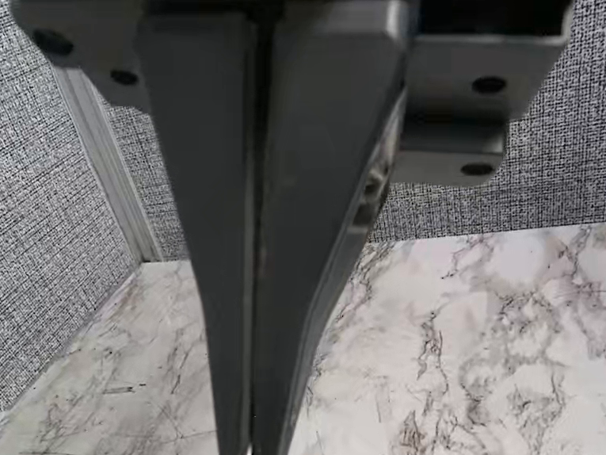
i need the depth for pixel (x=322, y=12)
9.1 cm

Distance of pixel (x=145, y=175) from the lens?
88.7 cm

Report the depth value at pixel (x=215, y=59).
9.4 cm

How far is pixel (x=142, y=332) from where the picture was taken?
68.3 cm

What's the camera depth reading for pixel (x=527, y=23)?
11.1 cm

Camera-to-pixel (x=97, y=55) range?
11.0 cm

